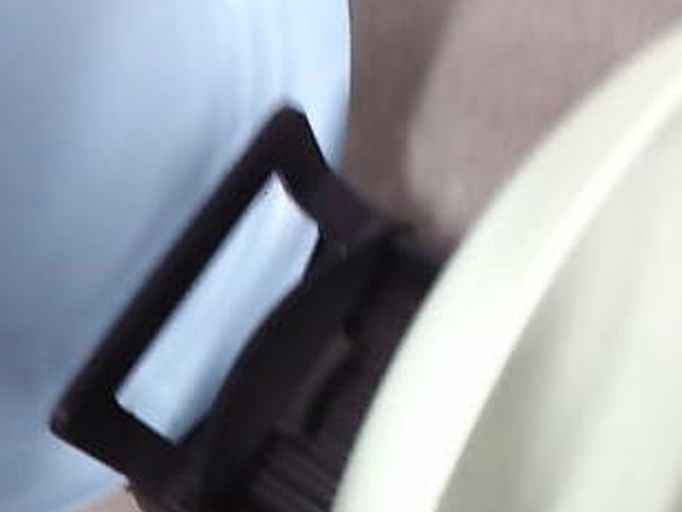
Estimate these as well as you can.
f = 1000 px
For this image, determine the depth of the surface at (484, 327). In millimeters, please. The surface at (484, 327) sits about 102 millimeters away.
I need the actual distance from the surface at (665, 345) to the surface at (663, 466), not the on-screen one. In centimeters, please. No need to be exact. roughly 3 centimeters
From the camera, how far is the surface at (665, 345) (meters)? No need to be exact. 0.19 meters or so.
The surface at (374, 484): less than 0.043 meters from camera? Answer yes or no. No
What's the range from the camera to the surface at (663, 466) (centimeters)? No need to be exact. Close to 20 centimeters.
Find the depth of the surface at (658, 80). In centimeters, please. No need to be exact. Around 11 centimeters.
